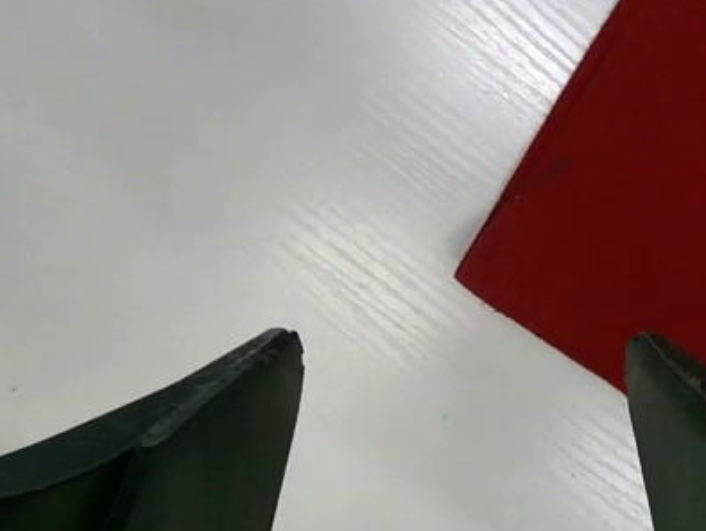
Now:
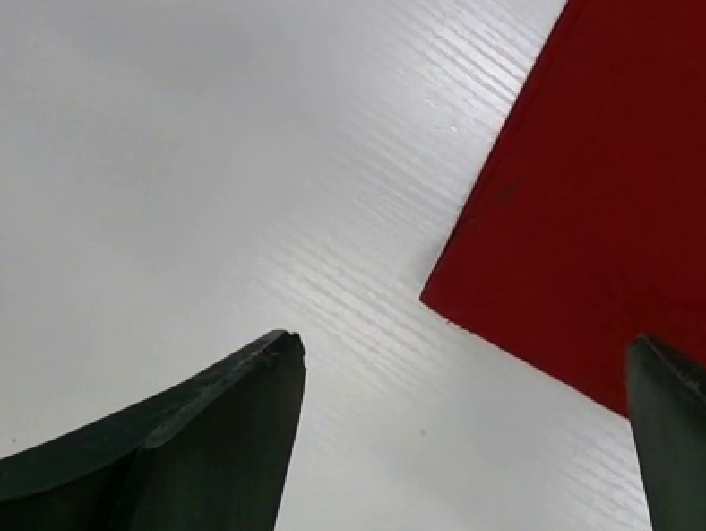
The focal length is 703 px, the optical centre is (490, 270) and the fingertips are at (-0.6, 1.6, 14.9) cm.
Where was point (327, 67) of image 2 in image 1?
[373, 17]
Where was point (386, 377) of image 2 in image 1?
[410, 356]
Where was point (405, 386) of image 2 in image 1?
[429, 367]
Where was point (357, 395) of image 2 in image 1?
[377, 373]
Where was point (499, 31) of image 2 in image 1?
out of view
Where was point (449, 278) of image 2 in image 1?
[487, 256]
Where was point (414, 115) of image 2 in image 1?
[464, 77]
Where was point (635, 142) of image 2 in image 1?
[701, 125]
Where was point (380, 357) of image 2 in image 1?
[406, 335]
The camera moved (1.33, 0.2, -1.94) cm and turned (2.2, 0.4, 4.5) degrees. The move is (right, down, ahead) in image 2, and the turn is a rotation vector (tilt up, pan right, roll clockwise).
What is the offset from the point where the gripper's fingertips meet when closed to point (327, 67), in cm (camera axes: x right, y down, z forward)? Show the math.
In image 1: (373, 17)
Lens distortion: small
Without the rotation = (373, 17) rotated by (-2.2, -0.4, -4.5) degrees = (351, 57)
Parallax in x = 351 − 327 = 24 px
Pixels from centre = 351 − 490 = -139 px
Depth = (focal length × move right − pixels from centre × move ahead) ÷ parallax = (703 × 1.33 − (-139) × (-1.94)) ÷ 24 = (934.99 − 269.66) ÷ 24 = 665.33 ÷ 24 = 27.7 cm
Right of the camera = (x − centre x) × depth ÷ focal length = (327 − 490) × 27.7 ÷ 703 = -6.4 cm
Down from the camera = (y − centre y) × depth ÷ focal length = (67 − 270) × 27.7 ÷ 703 = -8.0 cm
From the fingertips = (right, down, depth) − fingertips = (-6.4, -8.0, 27.7) − (-0.6, 1.6, 14.9) = (-5.8, -9.6, 12.8) cm
Would the fingertips close on that exact spot? no
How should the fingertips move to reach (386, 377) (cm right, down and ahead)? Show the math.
In image 1: (410, 356)
Lens distortion: small
Without the rotation = (410, 356) rotated by (-2.2, -0.4, -4.5) degrees = (413, 390)
Parallax in x = 413 − 386 = 27 px
Pixels from centre = 413 − 490 = -77 px
Depth = (focal length × move right − pixels from centre × move ahead) ÷ parallax = (703 × 1.33 − (-77) × (-1.94)) ÷ 27 = (934.99 − 149.38) ÷ 27 = 785.61 ÷ 27 = 29.1 cm
Right of the camera = (x − centre x) × depth ÷ focal length = (386 − 490) × 29.1 ÷ 703 = -4.3 cm
Down from the camera = (y − centre y) × depth ÷ focal length = (377 − 270) × 29.1 ÷ 703 = 4.4 cm
From the fingertips = (right, down, depth) − fingertips = (-4.3, 4.4, 29.1) − (-0.6, 1.6, 14.9) = (-3.7, 2.8, 14.2) cm
Would the fingertips close on that exact spot? no
